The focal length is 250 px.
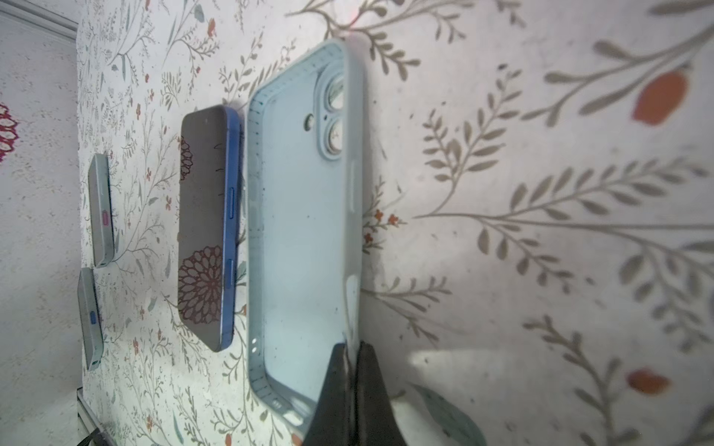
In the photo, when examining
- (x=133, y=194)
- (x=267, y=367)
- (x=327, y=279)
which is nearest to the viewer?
(x=327, y=279)

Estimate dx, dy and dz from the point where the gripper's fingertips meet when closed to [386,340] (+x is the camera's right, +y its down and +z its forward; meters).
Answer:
(0.013, -0.006, 0.002)

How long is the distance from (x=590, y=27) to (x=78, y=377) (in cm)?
86.1

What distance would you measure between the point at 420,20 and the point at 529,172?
0.063m

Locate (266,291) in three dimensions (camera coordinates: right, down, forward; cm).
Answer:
(-4.8, 3.8, 13.5)

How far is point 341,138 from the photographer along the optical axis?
0.104 meters

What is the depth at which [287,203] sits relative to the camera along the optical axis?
0.410ft

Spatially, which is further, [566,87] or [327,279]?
[327,279]

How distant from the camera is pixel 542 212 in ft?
0.225

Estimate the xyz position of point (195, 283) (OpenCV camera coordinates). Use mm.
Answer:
(-110, 43, 172)

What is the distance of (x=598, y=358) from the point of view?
6.2cm

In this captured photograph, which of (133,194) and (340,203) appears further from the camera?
(133,194)

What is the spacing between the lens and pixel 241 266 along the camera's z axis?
6.11 inches

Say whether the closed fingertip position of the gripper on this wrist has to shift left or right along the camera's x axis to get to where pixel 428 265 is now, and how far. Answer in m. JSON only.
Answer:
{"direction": "right", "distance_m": 0.027}

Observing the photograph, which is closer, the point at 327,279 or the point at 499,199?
the point at 499,199

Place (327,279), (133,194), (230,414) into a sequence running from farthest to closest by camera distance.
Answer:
(133,194), (230,414), (327,279)

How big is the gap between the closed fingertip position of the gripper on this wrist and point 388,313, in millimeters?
21

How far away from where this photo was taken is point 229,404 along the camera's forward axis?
0.538 feet

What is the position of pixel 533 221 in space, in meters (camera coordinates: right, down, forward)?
(0.050, 0.001, 0.070)

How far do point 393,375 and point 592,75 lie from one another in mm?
106

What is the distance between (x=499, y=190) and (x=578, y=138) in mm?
21

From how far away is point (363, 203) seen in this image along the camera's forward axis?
0.103 metres

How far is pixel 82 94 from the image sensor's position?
1.611 feet

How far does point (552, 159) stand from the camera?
0.221ft

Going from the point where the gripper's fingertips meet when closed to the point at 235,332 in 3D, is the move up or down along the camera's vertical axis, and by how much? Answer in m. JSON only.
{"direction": "down", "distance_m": 0.019}

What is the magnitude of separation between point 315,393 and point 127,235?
1.085ft

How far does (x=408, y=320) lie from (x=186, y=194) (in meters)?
0.173
